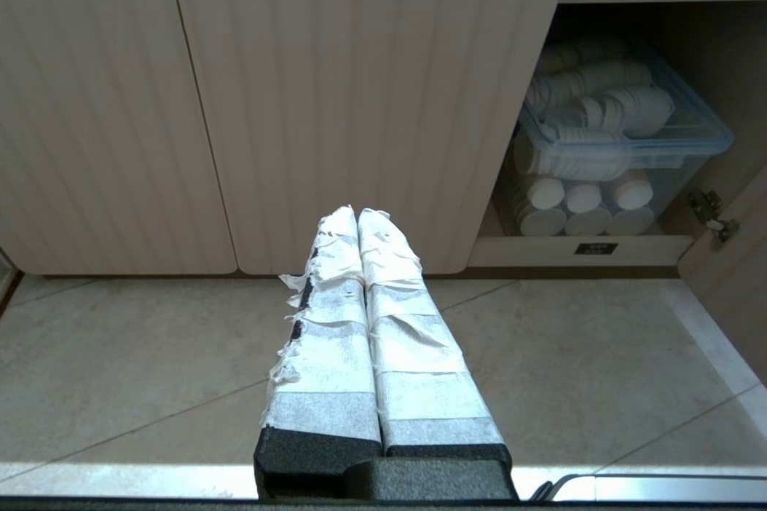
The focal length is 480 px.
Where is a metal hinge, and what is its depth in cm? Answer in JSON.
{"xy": [706, 204], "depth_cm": 81.8}
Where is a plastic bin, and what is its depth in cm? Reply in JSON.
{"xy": [622, 151], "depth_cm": 73.3}
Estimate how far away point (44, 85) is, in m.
0.602
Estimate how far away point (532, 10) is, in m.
0.531
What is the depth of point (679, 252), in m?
0.879
